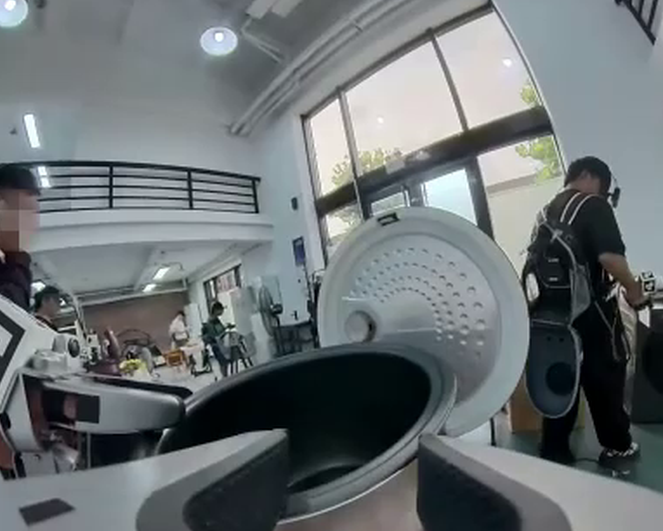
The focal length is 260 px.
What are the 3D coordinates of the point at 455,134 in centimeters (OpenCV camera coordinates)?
(144.4, -161.1, 286.6)

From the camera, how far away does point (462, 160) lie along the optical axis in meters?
2.859

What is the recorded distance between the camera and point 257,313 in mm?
4920

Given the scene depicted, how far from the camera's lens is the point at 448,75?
2890 mm

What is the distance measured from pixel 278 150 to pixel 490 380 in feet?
17.422

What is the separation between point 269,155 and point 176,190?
187.3 centimetres

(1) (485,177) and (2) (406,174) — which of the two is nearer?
(1) (485,177)

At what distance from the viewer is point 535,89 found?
218.4 cm

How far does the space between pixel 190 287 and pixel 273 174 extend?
377.9 centimetres

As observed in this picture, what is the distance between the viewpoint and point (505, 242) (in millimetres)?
2560

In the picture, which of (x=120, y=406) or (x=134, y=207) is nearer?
(x=120, y=406)

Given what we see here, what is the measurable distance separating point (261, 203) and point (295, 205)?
1.113 metres

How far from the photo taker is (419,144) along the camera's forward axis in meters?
3.260

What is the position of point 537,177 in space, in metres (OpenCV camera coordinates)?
(2.132, -1.004, 2.310)

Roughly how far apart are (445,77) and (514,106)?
1014 mm

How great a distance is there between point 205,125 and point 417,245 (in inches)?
226.22

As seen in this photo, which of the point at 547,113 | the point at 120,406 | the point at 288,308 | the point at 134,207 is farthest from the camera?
the point at 288,308

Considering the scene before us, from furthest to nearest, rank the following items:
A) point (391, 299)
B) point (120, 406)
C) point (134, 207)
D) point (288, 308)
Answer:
point (288, 308) > point (134, 207) > point (391, 299) > point (120, 406)

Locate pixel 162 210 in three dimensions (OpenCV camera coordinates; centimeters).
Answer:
(-259.7, -90.1, 374.9)

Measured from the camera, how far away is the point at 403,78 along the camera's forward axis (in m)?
3.368

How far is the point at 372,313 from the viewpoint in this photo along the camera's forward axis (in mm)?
323

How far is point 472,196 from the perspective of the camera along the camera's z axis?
2.803 metres

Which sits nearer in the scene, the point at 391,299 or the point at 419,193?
the point at 391,299
